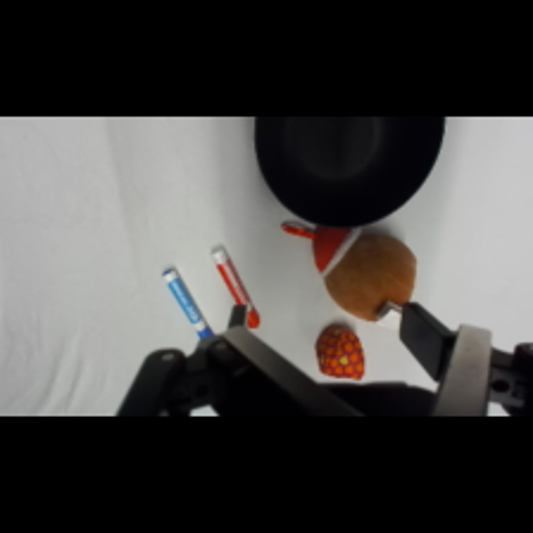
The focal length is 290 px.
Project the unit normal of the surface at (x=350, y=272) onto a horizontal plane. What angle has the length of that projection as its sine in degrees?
Around 40°

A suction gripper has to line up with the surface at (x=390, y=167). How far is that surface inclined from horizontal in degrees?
Around 59°

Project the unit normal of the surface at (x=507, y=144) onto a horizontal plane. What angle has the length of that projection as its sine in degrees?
Around 0°

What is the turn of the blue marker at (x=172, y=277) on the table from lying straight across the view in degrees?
Around 66°

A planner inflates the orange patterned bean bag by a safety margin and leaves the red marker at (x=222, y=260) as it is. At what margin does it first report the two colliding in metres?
Around 0.082 m

